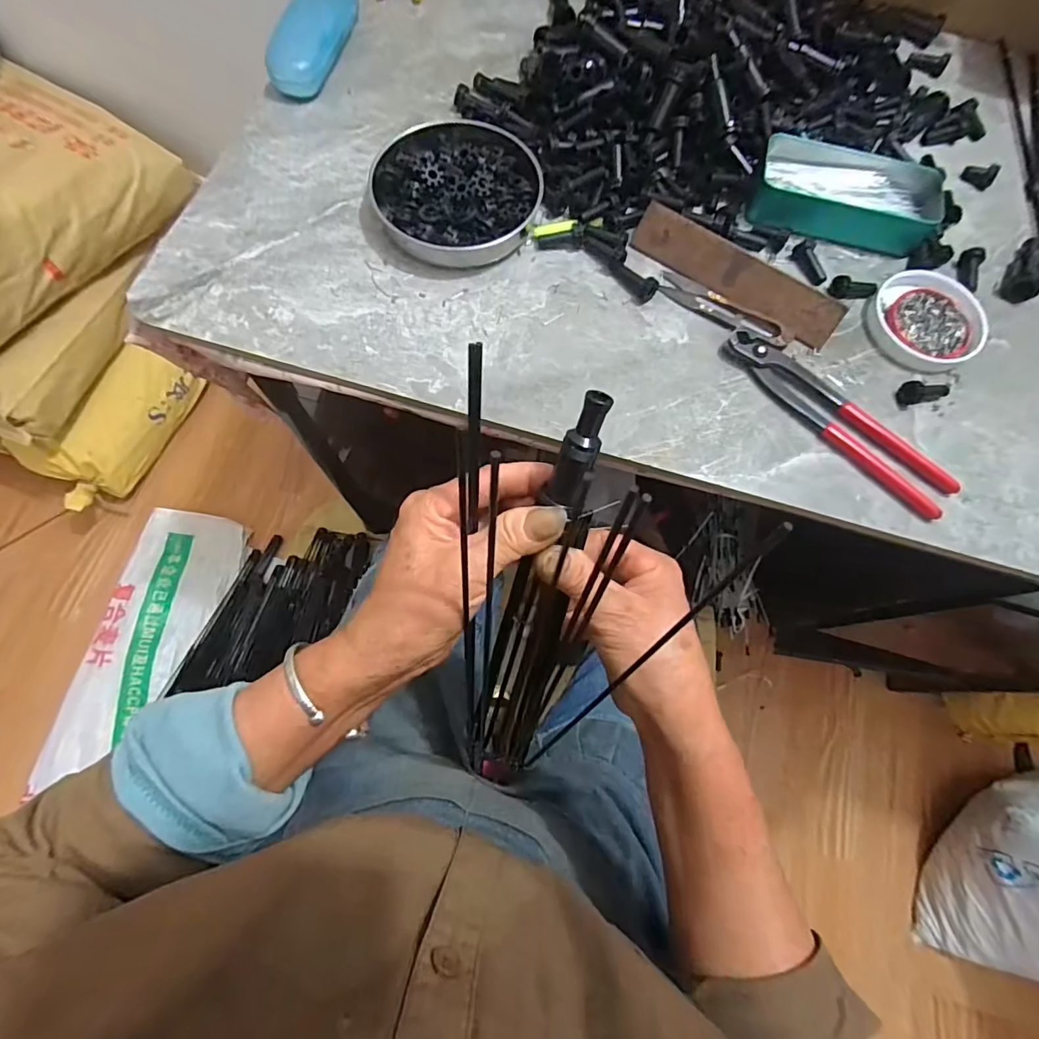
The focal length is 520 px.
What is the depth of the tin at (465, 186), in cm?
43.4
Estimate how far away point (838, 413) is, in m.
0.385
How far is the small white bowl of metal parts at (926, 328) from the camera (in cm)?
42.5
